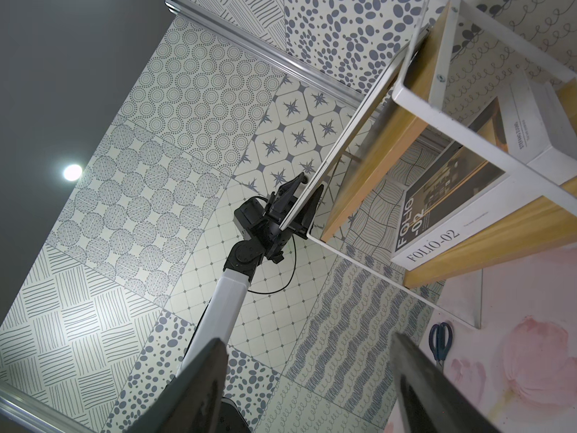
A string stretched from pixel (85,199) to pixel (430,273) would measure 31.5 inches.
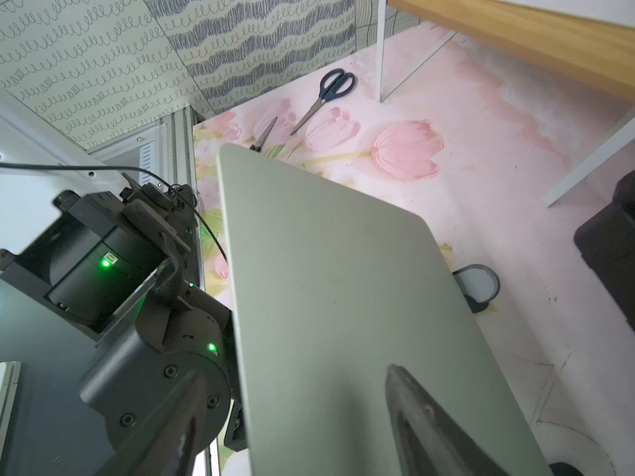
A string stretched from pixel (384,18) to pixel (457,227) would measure 10.8 inches.
